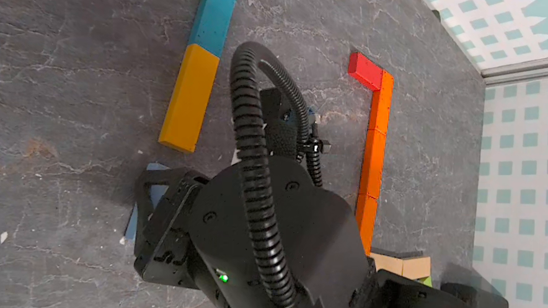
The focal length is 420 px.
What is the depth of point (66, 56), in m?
0.312
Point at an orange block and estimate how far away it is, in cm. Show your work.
Location: (376, 139)
Opposite edges: (369, 196), (376, 130)
Size in pixels = √((376 - 369)² + (196 - 130)²) = 66 px
True size ≈ 8.8 cm
Depth = focal length × true size / size in pixels = 420 × 8.8 / 66 = 56.0 cm
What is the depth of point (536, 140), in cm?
90.0
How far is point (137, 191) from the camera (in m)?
0.335
